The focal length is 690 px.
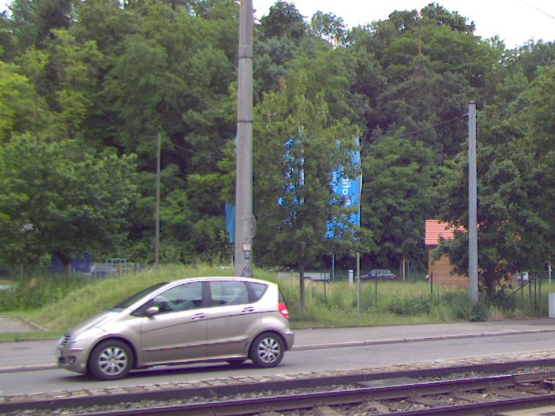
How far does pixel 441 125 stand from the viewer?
241 ft

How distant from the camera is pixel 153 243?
58014 mm

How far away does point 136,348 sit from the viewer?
11.2m

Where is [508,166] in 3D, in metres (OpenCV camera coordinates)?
(8.64, -1.54, 25.14)

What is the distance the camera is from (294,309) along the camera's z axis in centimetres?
1237

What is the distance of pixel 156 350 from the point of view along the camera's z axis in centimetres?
1134

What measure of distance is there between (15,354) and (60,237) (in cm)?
2300

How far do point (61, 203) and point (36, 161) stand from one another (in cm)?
250

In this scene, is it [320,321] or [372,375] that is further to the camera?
[320,321]

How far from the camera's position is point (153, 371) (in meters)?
10.9

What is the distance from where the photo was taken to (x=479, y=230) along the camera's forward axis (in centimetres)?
2495

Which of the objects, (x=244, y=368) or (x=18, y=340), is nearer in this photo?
(x=244, y=368)

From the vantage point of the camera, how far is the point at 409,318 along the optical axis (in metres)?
22.0

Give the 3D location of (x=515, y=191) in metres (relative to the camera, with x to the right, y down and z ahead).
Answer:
(8.95, -0.64, 25.08)

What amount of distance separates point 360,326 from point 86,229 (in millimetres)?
22983

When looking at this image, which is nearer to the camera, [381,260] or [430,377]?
[430,377]

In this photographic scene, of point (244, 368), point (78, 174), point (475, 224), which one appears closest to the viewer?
point (244, 368)

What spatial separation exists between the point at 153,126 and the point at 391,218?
24281 millimetres

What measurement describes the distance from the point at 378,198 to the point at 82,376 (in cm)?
5294

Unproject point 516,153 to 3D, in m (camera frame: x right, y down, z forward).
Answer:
(9.10, -2.05, 25.50)

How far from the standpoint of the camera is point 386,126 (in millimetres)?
69072

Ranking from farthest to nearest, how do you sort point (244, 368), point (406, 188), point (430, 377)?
point (406, 188) > point (244, 368) > point (430, 377)

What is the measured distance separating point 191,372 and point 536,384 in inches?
195
